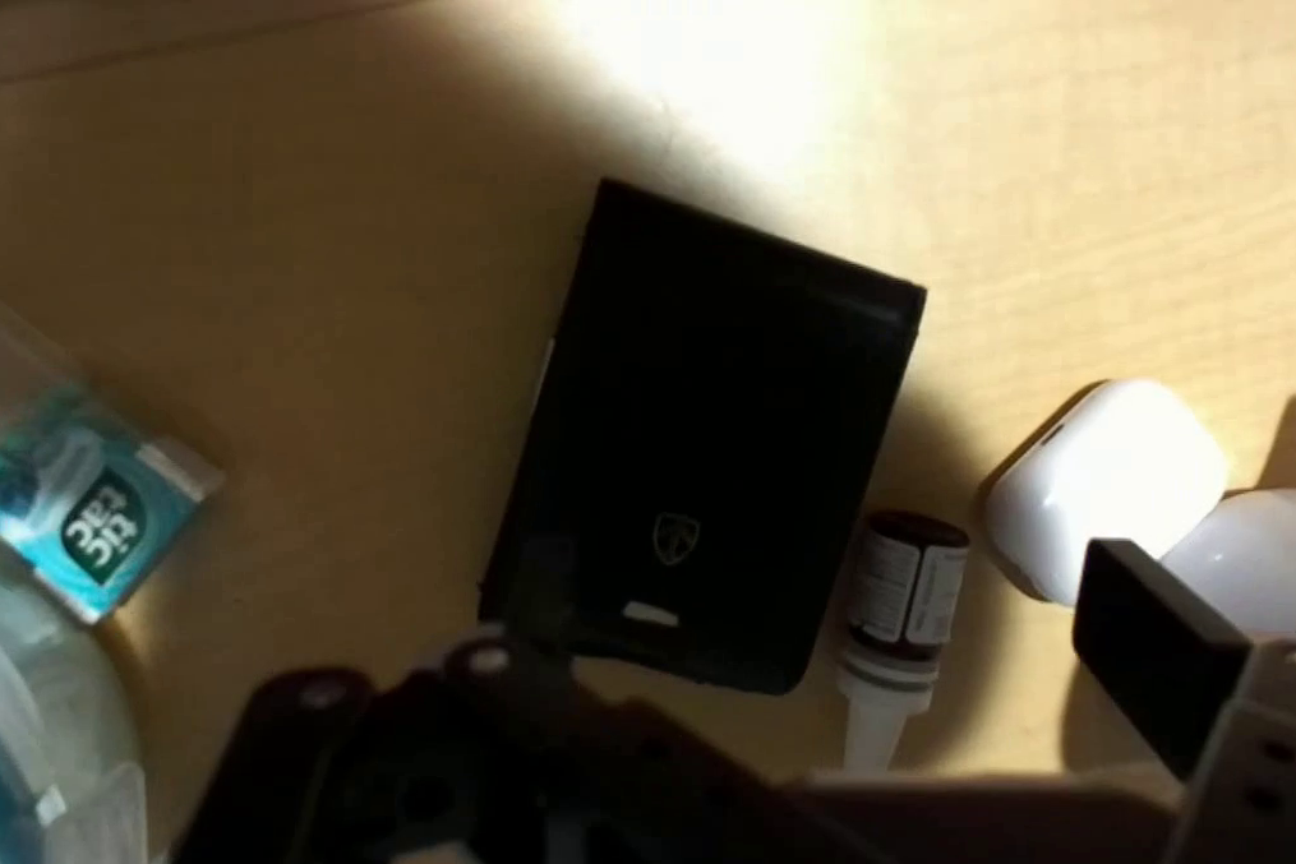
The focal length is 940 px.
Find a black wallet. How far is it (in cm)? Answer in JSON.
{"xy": [734, 336], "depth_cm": 22.0}
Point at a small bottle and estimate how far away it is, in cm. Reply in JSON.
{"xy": [916, 546], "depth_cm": 23.8}
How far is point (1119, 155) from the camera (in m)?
0.248
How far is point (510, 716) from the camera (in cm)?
10.4
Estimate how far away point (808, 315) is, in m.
0.220
